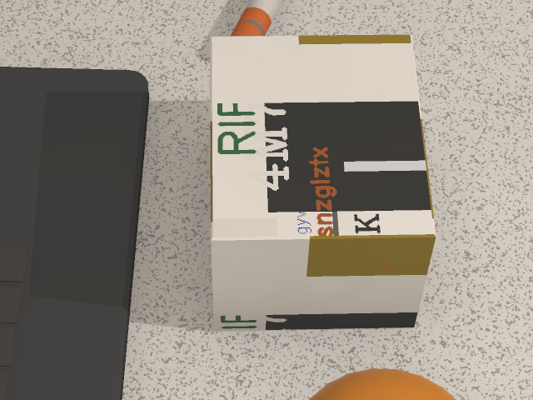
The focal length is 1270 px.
Question: how far away is the box located at x=317, y=182 from the camera in this shot
Use a full sentence.
Answer: From the look of it, the box located at x=317, y=182 is 476 millimetres from the camera.

Question: Depth reading at the spot at pixel x=241, y=377? Use a full sentence.
Answer: The z-distance from the camera to the spot at pixel x=241, y=377 is 510 millimetres.

Question: How far is the spot at pixel x=241, y=377 located from the box located at x=317, y=182? Use a full sentence.
Answer: Going straight from the spot at pixel x=241, y=377 to the box located at x=317, y=182 covers 89 millimetres.

Question: Which of the spot at pixel x=274, y=28 and the spot at pixel x=336, y=168 is the camera farther from? Use a full sentence.
Answer: Of the spot at pixel x=274, y=28 and the spot at pixel x=336, y=168, the more distant from the viewpoint is the spot at pixel x=274, y=28.

Question: Say the depth of the spot at pixel x=17, y=181. Use a full sentence.
Answer: The depth of the spot at pixel x=17, y=181 is 546 millimetres.

Question: By how much does the camera's distance to the spot at pixel x=440, y=122 exceed its distance to the spot at pixel x=219, y=152? Use a full sentence.
Answer: The range offset of the spot at pixel x=440, y=122 beyond the spot at pixel x=219, y=152 is 99 millimetres.

Question: How far does the camera sit from the spot at pixel x=51, y=277? Use a full sentence.
Answer: The picture puts the spot at pixel x=51, y=277 at a depth of 520 millimetres.

Question: Straight-line distance, the spot at pixel x=336, y=168 to the spot at pixel x=17, y=181? Use a full sentence.
Answer: distance from the spot at pixel x=336, y=168 to the spot at pixel x=17, y=181 is roughly 149 millimetres

